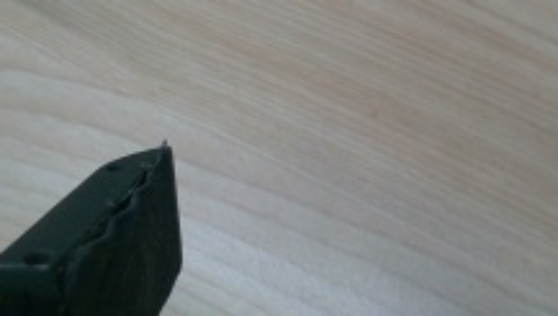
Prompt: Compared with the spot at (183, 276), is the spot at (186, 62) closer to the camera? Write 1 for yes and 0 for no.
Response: 0

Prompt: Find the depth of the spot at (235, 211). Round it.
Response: 16 centimeters.

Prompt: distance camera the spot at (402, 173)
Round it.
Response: 16 centimeters.

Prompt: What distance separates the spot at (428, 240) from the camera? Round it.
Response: 15 centimeters.

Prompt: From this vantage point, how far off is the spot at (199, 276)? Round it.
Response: 15 centimeters.

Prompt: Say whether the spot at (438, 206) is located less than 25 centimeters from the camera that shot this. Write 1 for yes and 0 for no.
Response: 1

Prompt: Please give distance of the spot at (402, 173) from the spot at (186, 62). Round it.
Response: 8 centimeters.

